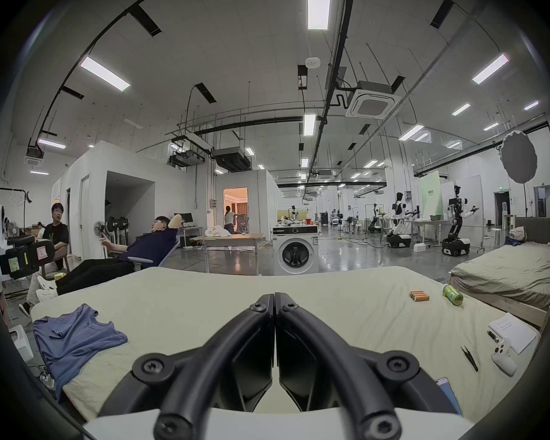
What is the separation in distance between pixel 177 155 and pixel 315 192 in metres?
6.43

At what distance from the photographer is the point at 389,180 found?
620.0 cm

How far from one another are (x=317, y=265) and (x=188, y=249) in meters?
5.31

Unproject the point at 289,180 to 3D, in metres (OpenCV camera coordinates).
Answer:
(0.776, -2.116, 9.040)

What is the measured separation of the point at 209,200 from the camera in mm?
6954

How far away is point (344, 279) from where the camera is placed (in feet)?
3.08

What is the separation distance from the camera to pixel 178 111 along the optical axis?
539.1 cm

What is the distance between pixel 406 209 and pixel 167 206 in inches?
304.93

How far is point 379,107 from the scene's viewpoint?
2.83 m

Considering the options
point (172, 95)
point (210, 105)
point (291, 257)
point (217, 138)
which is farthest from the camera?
point (217, 138)

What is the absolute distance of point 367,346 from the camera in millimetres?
368

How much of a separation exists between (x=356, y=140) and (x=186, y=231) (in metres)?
9.31

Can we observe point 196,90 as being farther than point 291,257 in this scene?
Yes

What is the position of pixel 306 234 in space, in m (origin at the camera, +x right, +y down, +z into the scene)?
(0.400, 0.188, 2.178)

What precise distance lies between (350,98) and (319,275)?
3.70 meters

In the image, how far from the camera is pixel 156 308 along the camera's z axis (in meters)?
0.60

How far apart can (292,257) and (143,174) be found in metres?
5.27

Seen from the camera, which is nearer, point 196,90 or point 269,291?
point 269,291

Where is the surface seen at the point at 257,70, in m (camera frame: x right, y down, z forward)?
(-0.556, -4.457, 3.910)

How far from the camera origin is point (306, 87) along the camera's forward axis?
468.5 cm

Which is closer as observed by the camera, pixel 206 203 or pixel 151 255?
pixel 151 255

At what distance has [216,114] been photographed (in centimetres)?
592.6

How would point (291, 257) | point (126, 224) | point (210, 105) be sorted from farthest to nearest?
point (210, 105) > point (126, 224) > point (291, 257)
